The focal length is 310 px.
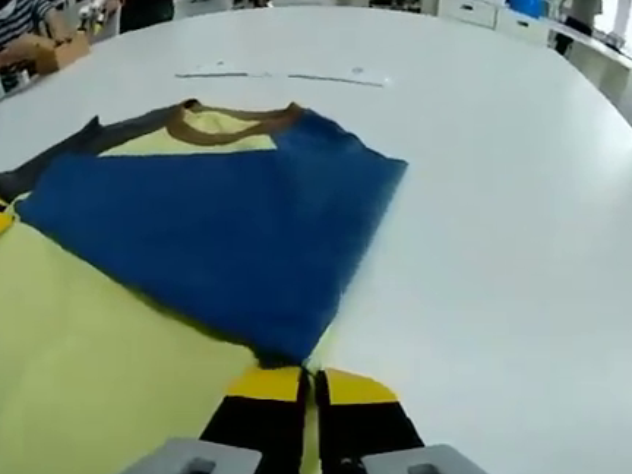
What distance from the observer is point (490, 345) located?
123mm

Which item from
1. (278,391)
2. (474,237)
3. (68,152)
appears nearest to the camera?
(278,391)

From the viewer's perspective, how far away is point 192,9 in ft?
6.437

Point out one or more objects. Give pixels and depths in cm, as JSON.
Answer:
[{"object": "collar", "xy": [239, 122], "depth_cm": 24.9}, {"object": "blue panel", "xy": [215, 231], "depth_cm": 16.4}, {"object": "thin pale strip", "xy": [283, 76], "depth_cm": 32.6}]

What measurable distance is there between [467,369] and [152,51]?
0.734m

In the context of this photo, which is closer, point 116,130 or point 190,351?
point 190,351

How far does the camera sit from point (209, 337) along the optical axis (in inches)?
5.10

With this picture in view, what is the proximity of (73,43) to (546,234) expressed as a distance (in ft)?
4.546

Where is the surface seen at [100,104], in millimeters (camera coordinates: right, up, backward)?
(-318, 192, -344)

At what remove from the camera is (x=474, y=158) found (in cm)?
21.5

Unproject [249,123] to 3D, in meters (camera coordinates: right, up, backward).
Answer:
(-0.056, 0.096, -0.246)

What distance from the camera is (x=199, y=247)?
0.517 feet

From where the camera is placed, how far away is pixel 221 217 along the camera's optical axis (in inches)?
6.74

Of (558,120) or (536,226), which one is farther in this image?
(558,120)

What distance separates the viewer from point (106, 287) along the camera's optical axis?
0.145 meters

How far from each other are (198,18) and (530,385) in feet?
3.676

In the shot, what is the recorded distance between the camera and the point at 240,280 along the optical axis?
0.145 m

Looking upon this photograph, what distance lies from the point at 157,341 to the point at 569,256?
0.792ft
